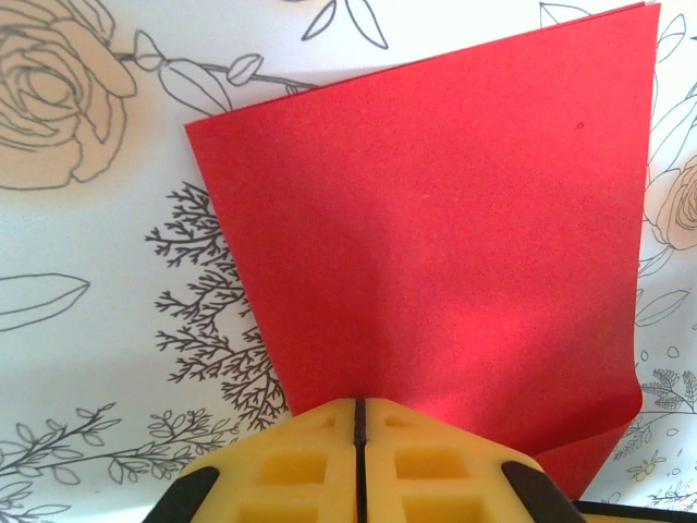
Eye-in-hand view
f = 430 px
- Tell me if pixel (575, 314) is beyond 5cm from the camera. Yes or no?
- yes
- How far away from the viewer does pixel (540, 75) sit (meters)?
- 0.082m from the camera.
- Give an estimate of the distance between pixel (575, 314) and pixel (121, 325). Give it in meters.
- Looks like 0.103m.
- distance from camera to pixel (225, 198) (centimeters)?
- The camera is 6.9cm from pixel (225, 198).
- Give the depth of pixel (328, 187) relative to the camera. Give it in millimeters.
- Its depth is about 75mm.
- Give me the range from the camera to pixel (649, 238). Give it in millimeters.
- That's 109mm.
